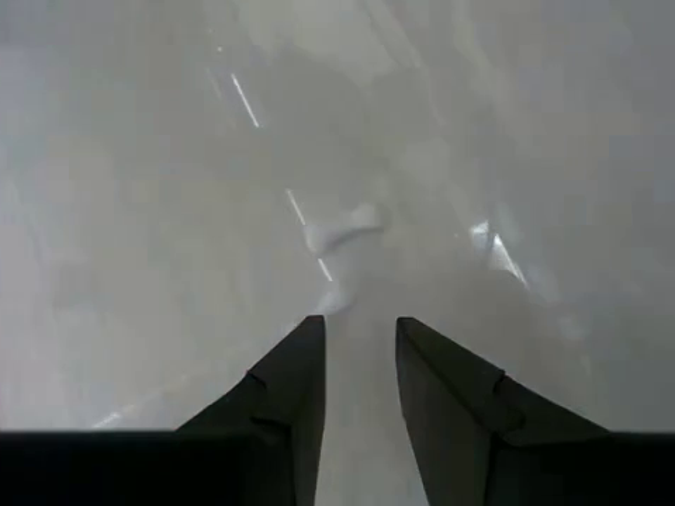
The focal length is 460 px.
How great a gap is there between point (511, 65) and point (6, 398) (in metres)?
0.206

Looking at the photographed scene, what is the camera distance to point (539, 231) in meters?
0.125

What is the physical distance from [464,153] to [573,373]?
0.215 ft

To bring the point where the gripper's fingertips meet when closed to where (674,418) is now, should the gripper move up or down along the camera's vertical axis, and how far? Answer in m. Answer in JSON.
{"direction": "down", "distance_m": 0.020}

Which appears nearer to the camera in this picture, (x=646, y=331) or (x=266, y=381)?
(x=266, y=381)

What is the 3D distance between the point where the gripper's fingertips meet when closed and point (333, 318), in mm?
27

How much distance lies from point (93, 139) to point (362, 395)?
13.5 centimetres

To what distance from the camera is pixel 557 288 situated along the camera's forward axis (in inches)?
4.78

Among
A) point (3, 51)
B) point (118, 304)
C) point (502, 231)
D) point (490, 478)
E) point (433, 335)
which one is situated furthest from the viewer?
point (3, 51)

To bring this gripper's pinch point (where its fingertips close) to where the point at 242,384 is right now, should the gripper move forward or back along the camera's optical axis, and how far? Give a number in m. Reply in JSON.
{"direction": "back", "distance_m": 0.039}

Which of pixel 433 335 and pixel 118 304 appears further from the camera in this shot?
pixel 118 304

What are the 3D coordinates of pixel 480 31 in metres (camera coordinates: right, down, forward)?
(0.042, -0.065, 0.136)

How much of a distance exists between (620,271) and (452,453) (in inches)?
2.97

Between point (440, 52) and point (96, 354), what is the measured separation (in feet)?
0.495

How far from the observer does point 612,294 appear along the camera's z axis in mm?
118

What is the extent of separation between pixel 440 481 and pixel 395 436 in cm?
5.0

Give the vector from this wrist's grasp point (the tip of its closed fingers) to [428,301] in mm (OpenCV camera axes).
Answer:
(19, -6, 20)

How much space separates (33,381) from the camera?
161mm

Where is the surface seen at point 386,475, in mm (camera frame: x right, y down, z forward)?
(13, 62, 126)

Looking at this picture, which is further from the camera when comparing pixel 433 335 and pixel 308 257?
pixel 308 257

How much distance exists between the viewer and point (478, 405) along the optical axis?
0.066 m

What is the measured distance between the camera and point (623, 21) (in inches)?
4.98

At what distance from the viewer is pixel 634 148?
0.398 feet

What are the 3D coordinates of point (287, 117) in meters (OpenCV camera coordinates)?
(-0.016, -0.044, 0.148)

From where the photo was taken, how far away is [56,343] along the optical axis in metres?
0.160

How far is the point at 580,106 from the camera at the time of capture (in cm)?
12.6

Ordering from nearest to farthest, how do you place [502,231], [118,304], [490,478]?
[490,478] → [502,231] → [118,304]
